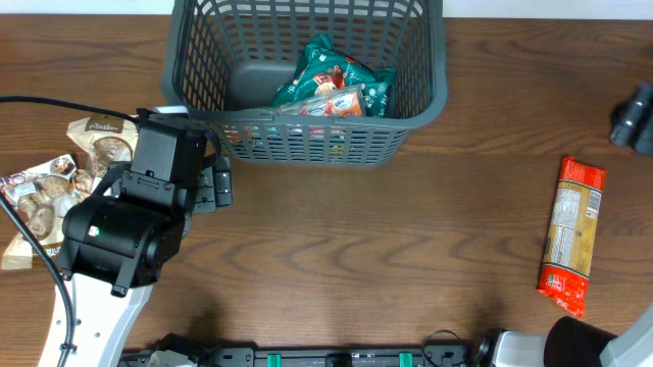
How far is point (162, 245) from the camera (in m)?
0.399
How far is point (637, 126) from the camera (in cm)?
48.7
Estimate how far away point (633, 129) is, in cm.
49.4
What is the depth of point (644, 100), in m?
0.480
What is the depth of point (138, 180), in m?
0.430
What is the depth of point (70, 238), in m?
0.382
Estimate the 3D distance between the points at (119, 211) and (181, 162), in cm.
7.6
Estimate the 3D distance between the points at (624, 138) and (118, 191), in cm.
57.8
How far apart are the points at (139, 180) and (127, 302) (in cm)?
11.2
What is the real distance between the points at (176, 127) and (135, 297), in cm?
15.1
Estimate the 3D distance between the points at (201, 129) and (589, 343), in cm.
42.1
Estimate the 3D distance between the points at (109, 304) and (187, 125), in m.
0.173
